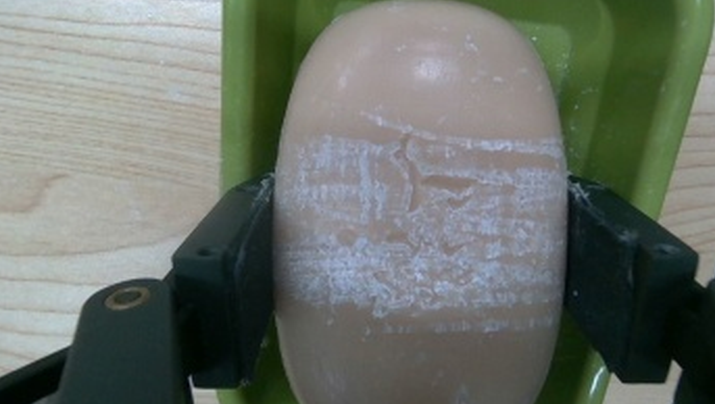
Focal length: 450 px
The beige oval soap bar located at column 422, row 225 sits 2.8 in from the camera.
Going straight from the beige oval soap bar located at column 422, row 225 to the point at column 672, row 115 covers 2.3 in.
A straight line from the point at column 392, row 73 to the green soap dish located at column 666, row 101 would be 2.3 in long.
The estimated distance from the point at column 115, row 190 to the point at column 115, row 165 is 0.3 in.
